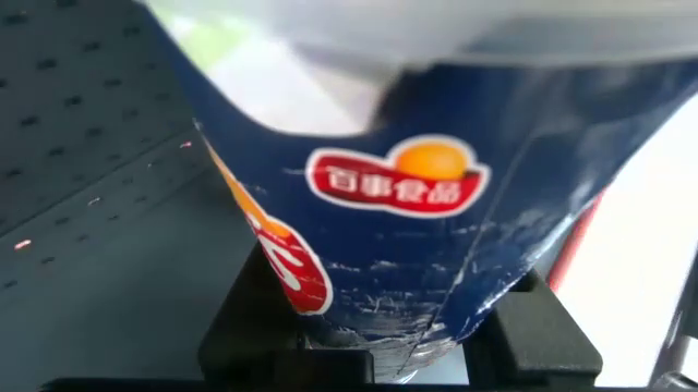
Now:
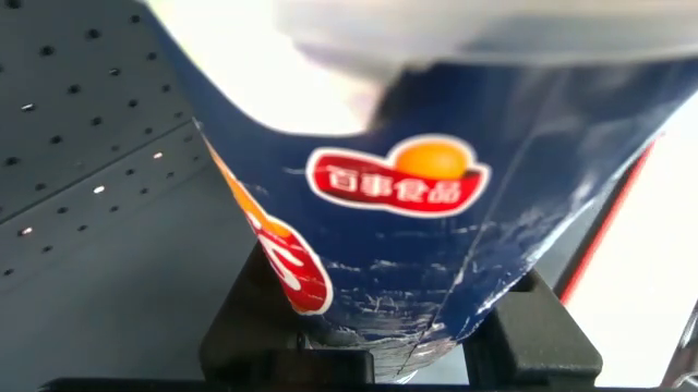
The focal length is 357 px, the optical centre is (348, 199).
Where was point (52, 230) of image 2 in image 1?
[51, 241]
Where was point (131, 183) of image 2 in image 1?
[129, 192]
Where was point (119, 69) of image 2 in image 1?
[119, 79]
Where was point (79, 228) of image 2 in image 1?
[78, 238]
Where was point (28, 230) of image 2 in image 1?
[27, 242]
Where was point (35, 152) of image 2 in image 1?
[34, 164]
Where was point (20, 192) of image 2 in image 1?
[18, 203]
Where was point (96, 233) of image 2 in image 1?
[94, 243]
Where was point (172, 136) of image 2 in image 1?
[170, 144]
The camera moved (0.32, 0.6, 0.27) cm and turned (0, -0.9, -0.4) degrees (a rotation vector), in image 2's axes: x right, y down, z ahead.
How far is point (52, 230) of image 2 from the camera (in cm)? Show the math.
Same point in image 1: (51, 241)
Lens distortion: small
Without the rotation = (51, 241) rotated by (0, 0.9, 0.4) degrees = (60, 238)
Shift in x = 60 - 52 = 8 px, too small to triangulate
Estimated depth ≈ 25.5 cm
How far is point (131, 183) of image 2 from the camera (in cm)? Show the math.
Same point in image 1: (129, 192)
Lens distortion: small
Without the rotation = (129, 192) rotated by (0, 0.9, 0.4) degrees = (137, 191)
Shift in y = 191 - 183 = 8 px, too small to triangulate
Estimated depth ≈ 28.6 cm
